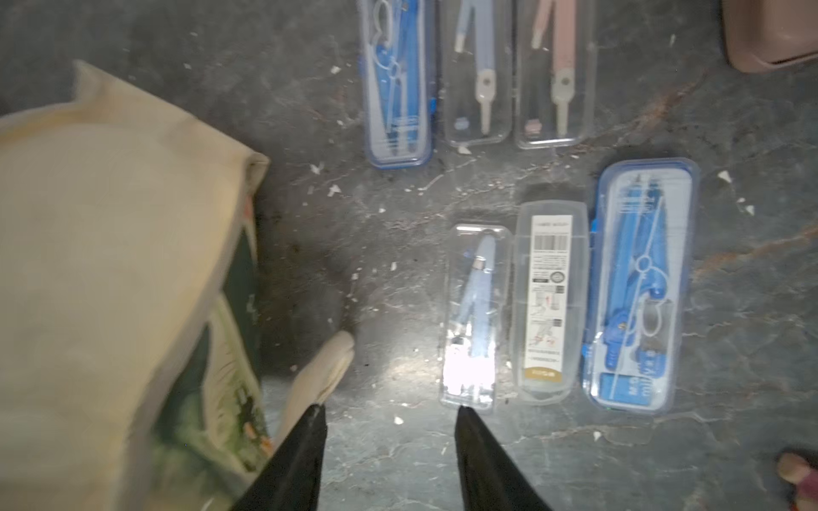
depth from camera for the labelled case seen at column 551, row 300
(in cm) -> It's roughly 20.9 cm from the lens.
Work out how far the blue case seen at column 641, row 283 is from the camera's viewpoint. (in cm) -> Maybe 18.8 cm.
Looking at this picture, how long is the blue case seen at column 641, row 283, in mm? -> About 160 mm, I think.
